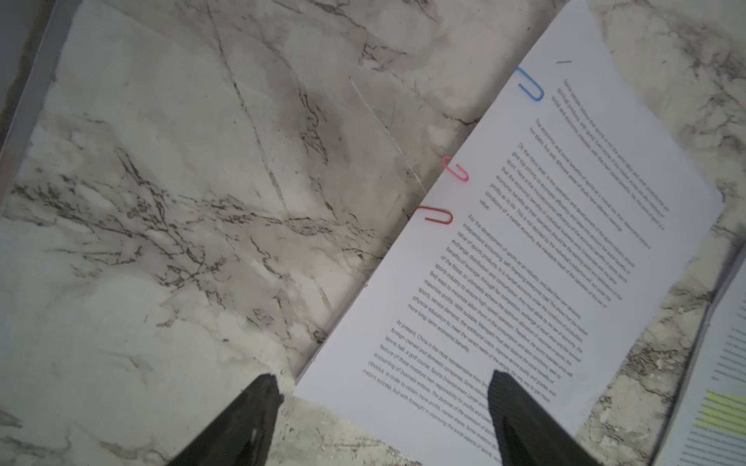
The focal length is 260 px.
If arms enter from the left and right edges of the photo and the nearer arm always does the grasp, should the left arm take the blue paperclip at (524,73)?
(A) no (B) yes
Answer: A
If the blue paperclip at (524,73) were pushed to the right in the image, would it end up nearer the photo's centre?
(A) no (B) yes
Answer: A
